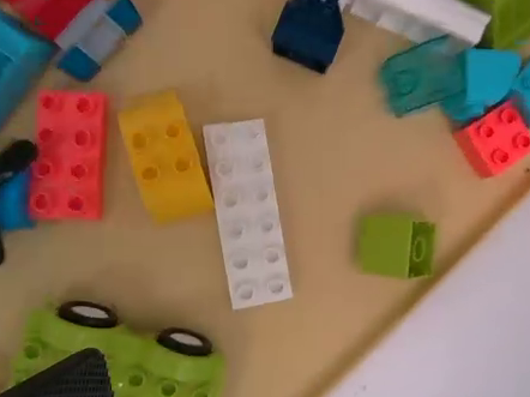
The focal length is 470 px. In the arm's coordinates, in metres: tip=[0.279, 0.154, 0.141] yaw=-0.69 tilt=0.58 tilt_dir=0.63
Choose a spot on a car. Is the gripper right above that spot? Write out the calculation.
Car: at (167, 374)
Spot straight below the gripper: (286, 295)
Gap right in the image ≈ -0.059 m
Gap up in the image ≈ -0.036 m
Image right, in the arm's axes = (cos(yaw), sin(yaw)) = (cos(-0.69), sin(-0.69)) = (0.771, -0.637)
Image up, in the arm's axes = (-sin(yaw), cos(yaw)) = (0.637, 0.771)
Move = gap right * image right + gap up * image up = -0.059 * (0.771, -0.637) + (-0.036) * (0.637, 0.771) = (-0.068, 0.010) m
New position = tip + move = (0.279, 0.154) + (-0.068, 0.010) = (0.211, 0.164) m
Length of the move = sqrt((-0.068)^2 + 0.010^2) = 0.069 m
Lined up (within 0.02 m)? 0.069 >= 0.02, so no
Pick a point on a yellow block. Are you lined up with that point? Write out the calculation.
Yellow block: at (156, 131)
Spot straight below the gripper: (286, 295)
Gap right in the image ≈ -0.068 m
Gap up in the image ≈ 0.084 m
Image right, in the arm's axes = (cos(yaw), sin(yaw)) = (cos(-0.69), sin(-0.69)) = (0.771, -0.637)
Image up, in the arm's axes = (-sin(yaw), cos(yaw)) = (0.637, 0.771)
Move = gap right * image right + gap up * image up = -0.068 * (0.771, -0.637) + 0.084 * (0.637, 0.771) = (0.001, 0.108) m
New position = tip + move = (0.279, 0.154) + (0.001, 0.108) = (0.280, 0.262) m
Length of the move = sqrt(0.001^2 + 0.108^2) = 0.108 m
Lined up (within 0.02 m)? 0.108 >= 0.02, so no
